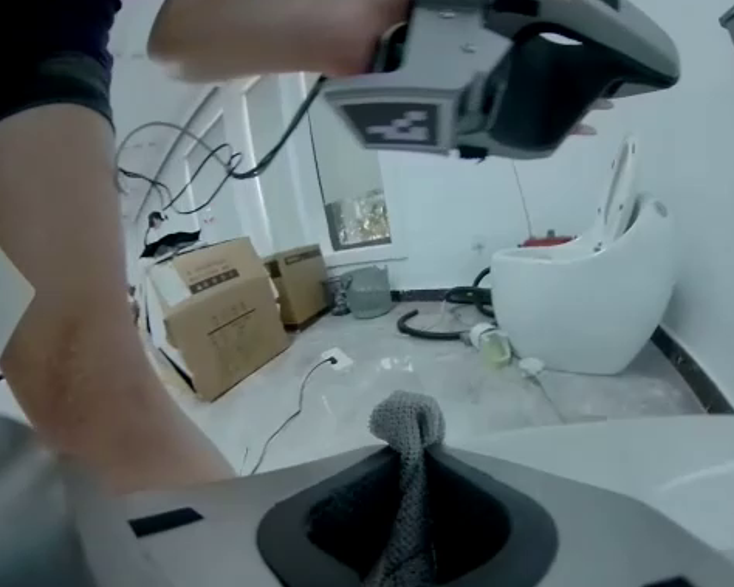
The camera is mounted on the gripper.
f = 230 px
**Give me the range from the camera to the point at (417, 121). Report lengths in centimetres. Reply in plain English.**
The distance from the camera to the point at (417, 121) is 10.1 cm.

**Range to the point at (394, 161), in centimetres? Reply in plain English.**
The point at (394, 161) appears at a camera distance of 170.5 cm.

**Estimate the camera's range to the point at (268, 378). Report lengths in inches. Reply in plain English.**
The estimated depth of the point at (268, 378) from the camera is 46.6 in.

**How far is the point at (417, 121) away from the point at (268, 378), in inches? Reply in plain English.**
The distance separating the point at (417, 121) and the point at (268, 378) is roughly 52.0 in.

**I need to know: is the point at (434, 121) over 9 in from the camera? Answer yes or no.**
no

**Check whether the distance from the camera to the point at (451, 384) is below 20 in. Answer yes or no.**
no

